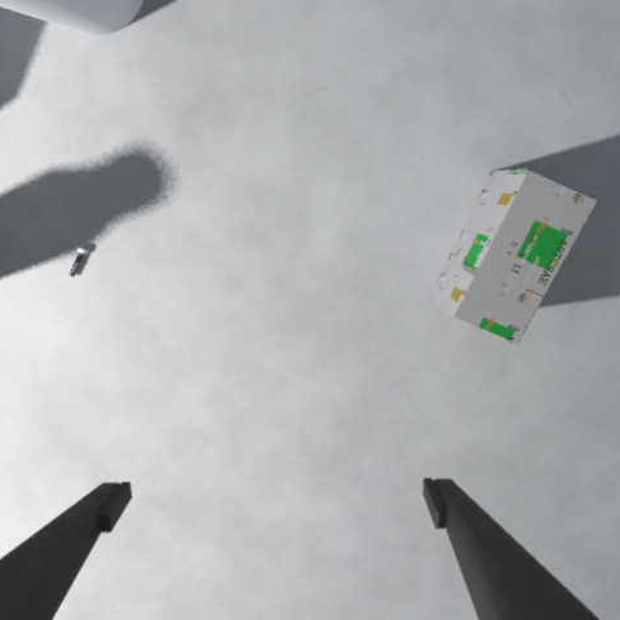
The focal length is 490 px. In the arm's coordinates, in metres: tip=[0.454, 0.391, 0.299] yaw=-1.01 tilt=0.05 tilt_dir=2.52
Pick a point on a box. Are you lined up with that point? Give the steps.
Box: at (510, 251)
Where the gripper would land: (314, 300)
Offset right in the image ≈ 0.107 m
Offset up in the image ≈ 0.043 m
Image right, in the arm's axes = (cos(yaw), sin(yaw)) = (cos(-1.01), sin(-1.01)) = (0.532, -0.847)
Image up, in the arm's axes = (-sin(yaw), cos(yaw)) = (0.847, 0.532)
Move = offset right × image right + offset up × image up = 0.107 × (0.532, -0.847) + 0.043 × (0.847, 0.532) = (0.093, -0.068) m
Target = tip + move = (0.454, 0.391) + (0.093, -0.068) = (0.547, 0.323) m
Length of the move = √(0.093² + (-0.068)²) = 0.115 m
Lined up (within 0.02 m)? 0.115 ≥ 0.02, so no
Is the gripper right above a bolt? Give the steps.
Bolt: at (78, 260)
Where the gripper would land: (314, 300)
Offset right in the image ≈ -0.159 m
Offset up in the image ≈ 0.029 m
Image right, in the arm's axes = (cos(yaw), sin(yaw)) = (cos(-1.01), sin(-1.01)) = (0.532, -0.847)
Image up, in the arm's axes = (-sin(yaw), cos(yaw)) = (0.847, 0.532)
Move = offset right × image right + offset up × image up = -0.159 × (0.532, -0.847) + 0.029 × (0.847, 0.532) = (-0.060, 0.150) m
Target = tip + move = (0.454, 0.391) + (-0.060, 0.150) = (0.394, 0.541) m
Length of the move = √((-0.060)² + 0.150²) = 0.162 m
Lined up (within 0.02 m)? 0.162 ≥ 0.02, so no
